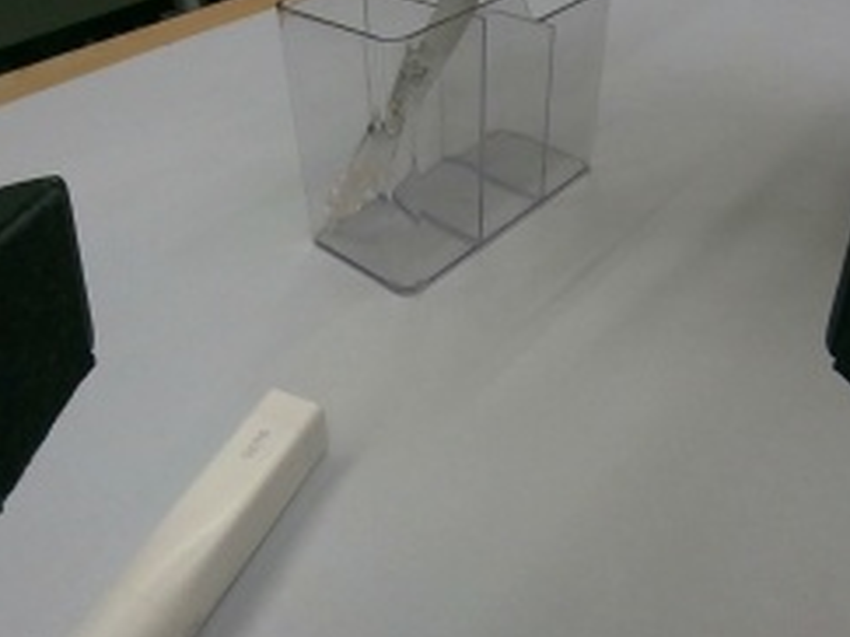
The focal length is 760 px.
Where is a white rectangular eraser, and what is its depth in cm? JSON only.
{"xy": [141, 624], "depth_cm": 17.0}
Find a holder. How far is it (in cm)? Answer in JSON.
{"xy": [501, 124], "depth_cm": 28.5}
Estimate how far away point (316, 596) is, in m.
0.195
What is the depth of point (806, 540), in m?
0.201
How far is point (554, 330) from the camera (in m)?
0.271
